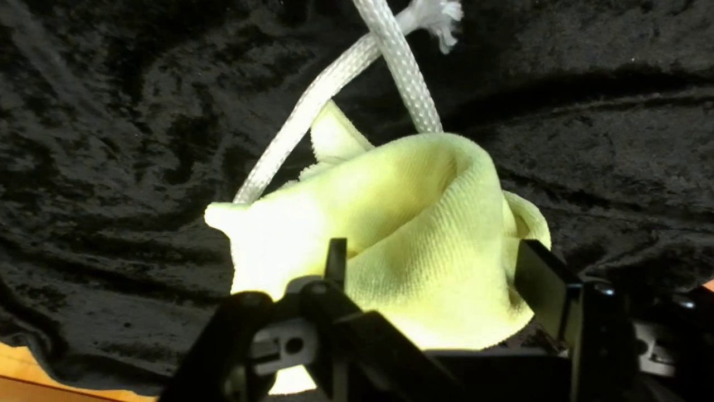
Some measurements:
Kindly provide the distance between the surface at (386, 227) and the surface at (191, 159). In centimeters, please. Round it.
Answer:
Estimated: 15 cm.
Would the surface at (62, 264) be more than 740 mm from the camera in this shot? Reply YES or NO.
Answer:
NO
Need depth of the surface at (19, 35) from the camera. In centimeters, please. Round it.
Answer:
21 cm, roughly.
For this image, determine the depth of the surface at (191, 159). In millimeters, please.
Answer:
Close to 260 mm.
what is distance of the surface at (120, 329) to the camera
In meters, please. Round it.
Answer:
It's roughly 0.37 m from the lens.
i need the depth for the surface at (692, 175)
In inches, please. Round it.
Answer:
The depth is 11 in.
